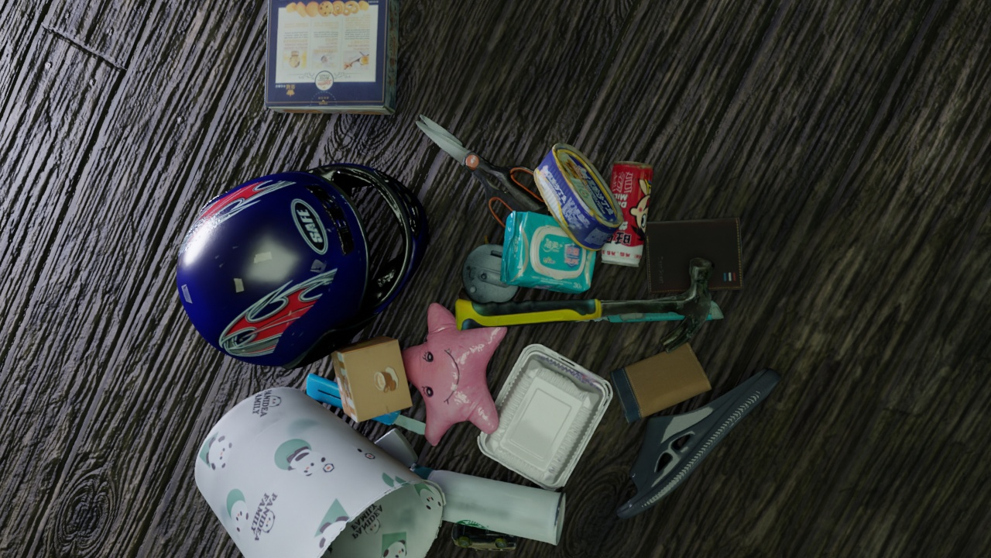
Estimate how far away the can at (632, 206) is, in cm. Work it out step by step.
Edge pixels: (634, 162), (621, 265)
True size across the line of sight ≈ 13.6 cm
Apparent size = sqrt((634 - 621)^2 + (265 - 162)^2) = 104 px
Focal length ≈ 710 px
Depth = focal length * true size / apparent size = 710 * 13.6 / 104 = 92.8 cm
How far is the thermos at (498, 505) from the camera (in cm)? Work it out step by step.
Edge pixels: (413, 469), (565, 502)
True size across the line of sight ≈ 20.9 cm
Apparent size = sqrt((565 - 413)^2 + (502 - 469)^2) = 156 px
Depth = focal length * true size / apparent size = 710 * 20.9 / 156 = 95.1 cm
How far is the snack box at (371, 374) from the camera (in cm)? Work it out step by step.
Edge pixels: (361, 342), (380, 415)
True size across the line of sight ≈ 10.2 cm
Apparent size = sqrt((380 - 361)^2 + (415 - 342)^2) = 75 px
Depth = focal length * true size / apparent size = 710 * 10.2 / 75 = 96.6 cm
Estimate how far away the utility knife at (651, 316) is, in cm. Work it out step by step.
Edge pixels: (596, 321), (721, 309)
True size across the line of sight ≈ 16.8 cm
Apparent size = sqrt((721 - 596)^2 + (321 - 309)^2) = 126 px
Depth = focal length * true size / apparent size = 710 * 16.8 / 126 = 94.7 cm
